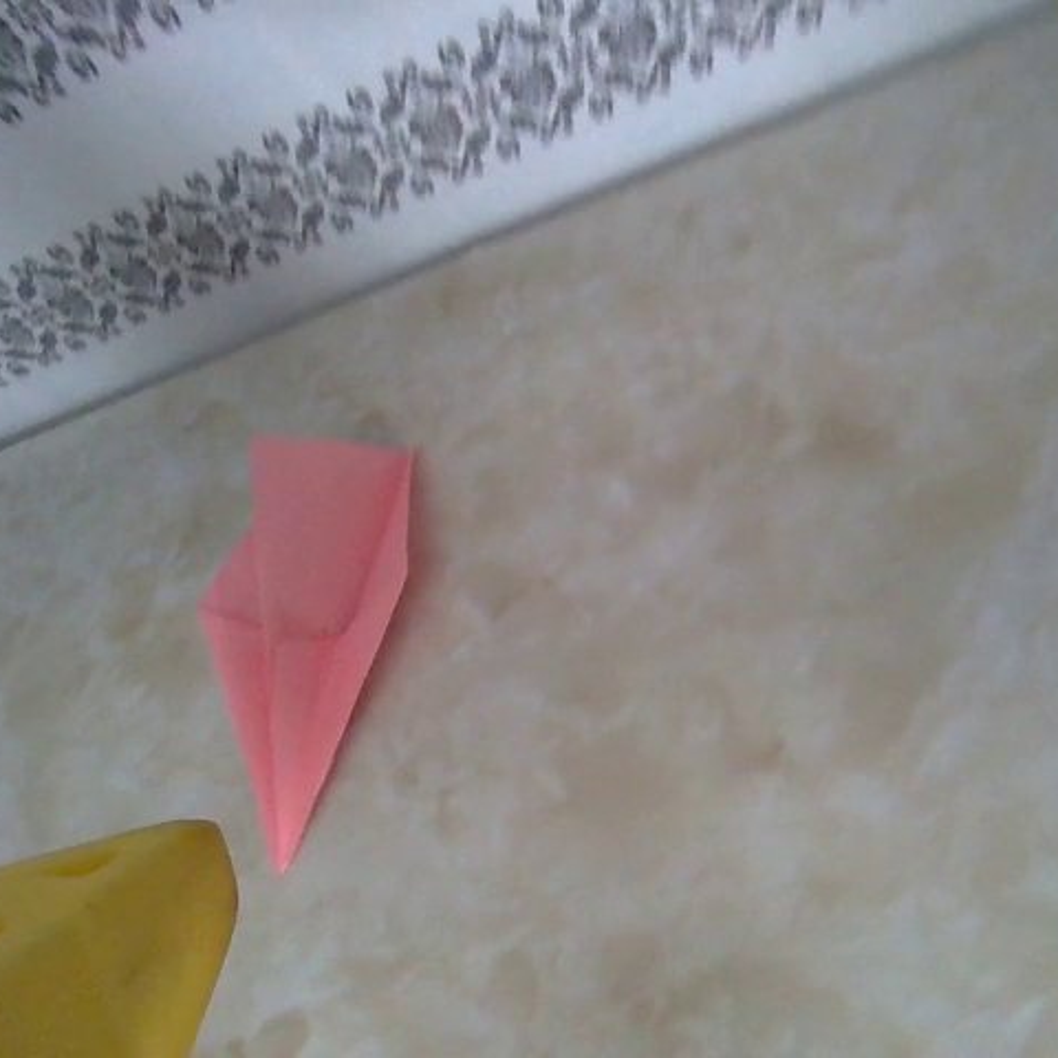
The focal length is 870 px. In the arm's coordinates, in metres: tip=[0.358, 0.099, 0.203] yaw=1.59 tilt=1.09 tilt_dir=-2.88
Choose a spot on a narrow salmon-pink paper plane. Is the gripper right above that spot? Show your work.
Narrow salmon-pink paper plane: at (298, 605)
Spot straight below the gripper: (947, 1015)
Error right in the picture ~ -0.251 m
Error up in the picture ~ 0.173 m
Picture right, in the arm's axes = (cos(yaw), sin(yaw)) = (cos(1.59), sin(1.59)) = (-0.019, 1.000)
Picture up, in the arm's axes = (-sin(yaw), cos(yaw)) = (-1.000, -0.019)
Move = error right * picture right + error up * picture up = -0.251 * (-0.019, 1.000) + 0.173 * (-1.000, -0.019) = (-0.168, -0.254) m
Goal = tip + move = (0.358, 0.099) + (-0.168, -0.254) = (0.190, -0.155) m
Length of the move = sqrt((-0.168)**2 + (-0.254)**2) = 0.305 m
Lined up (within 0.02 m)? 0.305 >= 0.02, so no
